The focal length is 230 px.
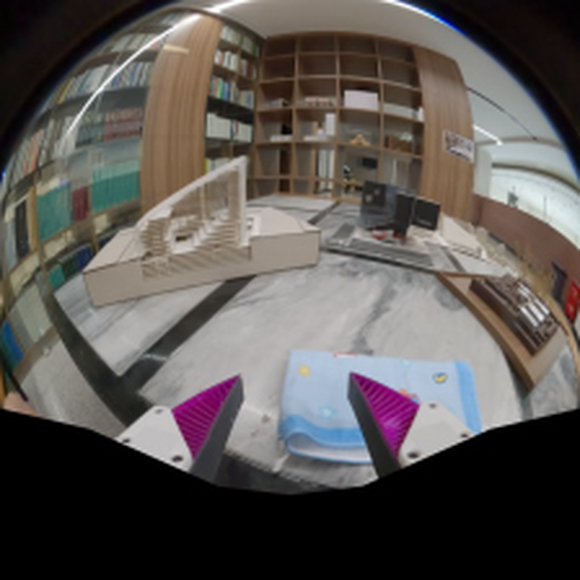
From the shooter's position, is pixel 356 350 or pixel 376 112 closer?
pixel 356 350

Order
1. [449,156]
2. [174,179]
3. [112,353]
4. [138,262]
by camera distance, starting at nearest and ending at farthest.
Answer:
[112,353]
[138,262]
[174,179]
[449,156]

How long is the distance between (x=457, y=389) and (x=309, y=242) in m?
0.418

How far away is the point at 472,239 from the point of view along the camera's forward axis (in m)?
0.840

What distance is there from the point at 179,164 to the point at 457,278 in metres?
2.044

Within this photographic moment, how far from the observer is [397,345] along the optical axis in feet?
1.019

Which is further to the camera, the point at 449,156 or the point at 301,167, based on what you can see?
the point at 301,167

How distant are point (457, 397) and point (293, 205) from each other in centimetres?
129.8

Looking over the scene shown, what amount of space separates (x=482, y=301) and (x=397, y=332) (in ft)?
1.064

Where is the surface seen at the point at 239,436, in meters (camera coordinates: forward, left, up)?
(0.188, 0.051, -0.147)

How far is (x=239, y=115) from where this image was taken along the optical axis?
2371 mm

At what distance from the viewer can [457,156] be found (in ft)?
5.735

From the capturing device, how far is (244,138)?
236.4 cm

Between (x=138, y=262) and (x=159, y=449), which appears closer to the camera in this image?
(x=159, y=449)

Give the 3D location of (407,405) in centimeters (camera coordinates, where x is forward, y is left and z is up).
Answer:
(10.0, -6.5, -6.4)

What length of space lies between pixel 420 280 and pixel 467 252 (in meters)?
0.589

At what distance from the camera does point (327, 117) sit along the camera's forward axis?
7.064 ft

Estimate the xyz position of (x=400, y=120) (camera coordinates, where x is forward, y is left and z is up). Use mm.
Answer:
(1985, -1394, 2151)

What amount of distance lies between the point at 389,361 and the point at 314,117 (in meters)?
3.409

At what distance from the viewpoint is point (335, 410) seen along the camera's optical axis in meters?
0.205

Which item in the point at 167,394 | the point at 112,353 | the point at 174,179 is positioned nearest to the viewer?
the point at 167,394

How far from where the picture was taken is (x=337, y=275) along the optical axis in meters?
0.506

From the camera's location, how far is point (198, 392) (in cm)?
23.0
